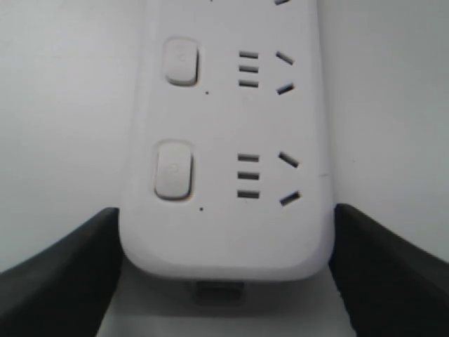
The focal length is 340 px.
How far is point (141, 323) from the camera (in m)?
0.124
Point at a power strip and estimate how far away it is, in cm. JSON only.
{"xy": [228, 198], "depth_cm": 11.3}
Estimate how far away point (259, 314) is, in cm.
13.0
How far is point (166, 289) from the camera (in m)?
0.128
